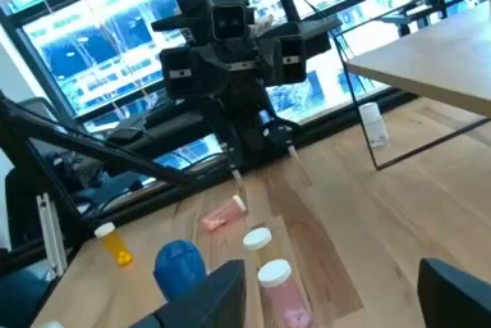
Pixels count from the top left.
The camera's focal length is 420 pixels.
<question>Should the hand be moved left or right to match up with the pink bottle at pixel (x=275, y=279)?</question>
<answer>left</answer>
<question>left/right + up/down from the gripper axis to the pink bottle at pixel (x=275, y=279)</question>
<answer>left by 3.0 cm, then down by 11.1 cm</answer>
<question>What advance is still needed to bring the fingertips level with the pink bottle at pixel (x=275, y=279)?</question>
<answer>18.3 cm</answer>
